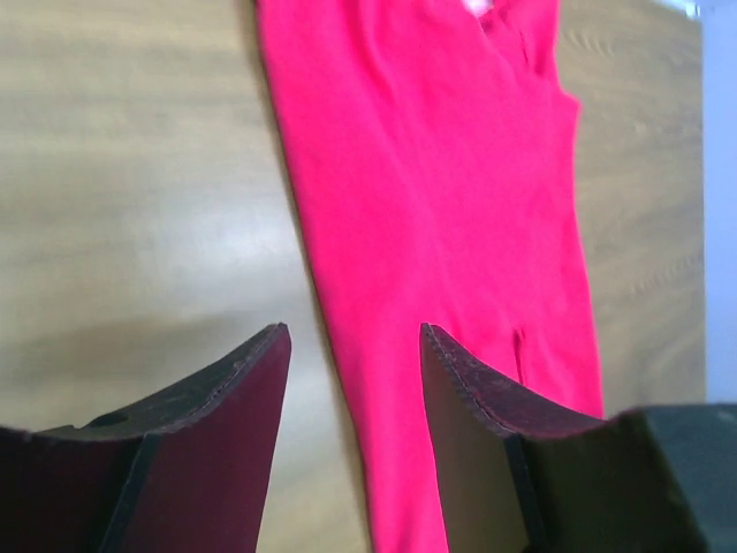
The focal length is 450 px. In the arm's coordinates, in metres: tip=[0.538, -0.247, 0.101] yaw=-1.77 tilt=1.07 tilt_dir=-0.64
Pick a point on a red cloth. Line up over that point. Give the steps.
Red cloth: at (426, 115)
Where the gripper would land: (258, 321)
Error right in the image ≈ 0.096 m
Error up in the image ≈ 0.114 m
Image right, in the arm's axes = (cos(yaw), sin(yaw)) = (cos(-1.77), sin(-1.77)) = (-0.198, -0.980)
Image up, in the arm's axes = (-sin(yaw), cos(yaw)) = (0.980, -0.198)
Move = error right × image right + error up × image up = 0.096 × (-0.198, -0.980) + 0.114 × (0.980, -0.198) = (0.093, -0.117) m
Goal = tip + move = (0.538, -0.247) + (0.093, -0.117) = (0.631, -0.364) m
Distance to move = √(0.093² + (-0.117)²) = 0.149 m
Already lined up (within 0.02 m)? 0.149 ≥ 0.02, so no
